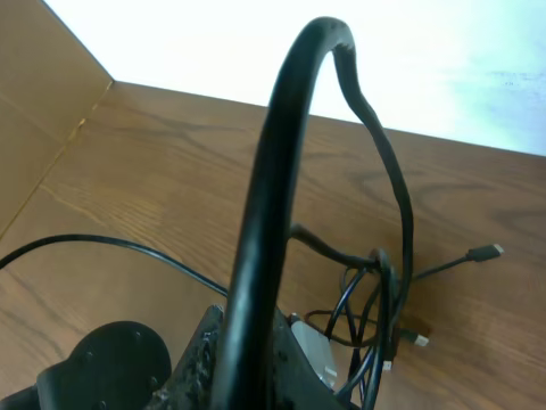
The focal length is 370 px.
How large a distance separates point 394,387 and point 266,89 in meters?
0.52

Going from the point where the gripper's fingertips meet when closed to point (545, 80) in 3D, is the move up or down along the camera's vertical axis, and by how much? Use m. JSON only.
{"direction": "up", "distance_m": 0.173}

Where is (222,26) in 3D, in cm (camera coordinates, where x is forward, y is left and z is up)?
(58.3, 8.2, 28.5)

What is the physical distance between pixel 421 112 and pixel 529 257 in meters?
0.24

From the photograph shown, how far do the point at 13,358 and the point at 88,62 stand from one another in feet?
2.25

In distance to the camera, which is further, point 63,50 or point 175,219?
point 63,50

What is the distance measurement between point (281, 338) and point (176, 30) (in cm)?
68.2

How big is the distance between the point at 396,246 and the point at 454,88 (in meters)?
0.22

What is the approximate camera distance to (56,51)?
2.611 feet

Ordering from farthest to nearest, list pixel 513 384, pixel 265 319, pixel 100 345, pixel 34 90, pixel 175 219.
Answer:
1. pixel 34 90
2. pixel 175 219
3. pixel 513 384
4. pixel 100 345
5. pixel 265 319

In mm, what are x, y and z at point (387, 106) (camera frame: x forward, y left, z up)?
(588, -173, 151)

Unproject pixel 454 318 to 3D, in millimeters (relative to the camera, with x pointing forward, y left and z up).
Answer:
(484, -223, -141)

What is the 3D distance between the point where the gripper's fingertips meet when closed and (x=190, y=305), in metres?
0.53

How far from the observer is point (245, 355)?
0.06 m

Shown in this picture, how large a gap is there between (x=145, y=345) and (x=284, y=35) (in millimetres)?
482

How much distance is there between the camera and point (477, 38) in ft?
1.41

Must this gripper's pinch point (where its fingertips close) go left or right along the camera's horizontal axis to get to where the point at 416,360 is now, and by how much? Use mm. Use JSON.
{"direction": "right", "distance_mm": 186}

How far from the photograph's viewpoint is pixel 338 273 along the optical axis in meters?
0.55

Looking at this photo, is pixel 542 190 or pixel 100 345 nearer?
pixel 100 345

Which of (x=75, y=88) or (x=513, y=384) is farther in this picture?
(x=75, y=88)

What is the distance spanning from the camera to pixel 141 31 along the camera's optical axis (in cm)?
69.0

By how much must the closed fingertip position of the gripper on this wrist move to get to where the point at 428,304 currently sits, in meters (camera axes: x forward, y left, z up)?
(0.405, -0.209, -0.094)

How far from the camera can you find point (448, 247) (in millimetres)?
523

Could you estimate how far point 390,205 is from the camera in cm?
57.4

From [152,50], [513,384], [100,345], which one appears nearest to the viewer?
[100,345]

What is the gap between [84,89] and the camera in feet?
2.91

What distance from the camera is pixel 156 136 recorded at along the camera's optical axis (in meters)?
0.80
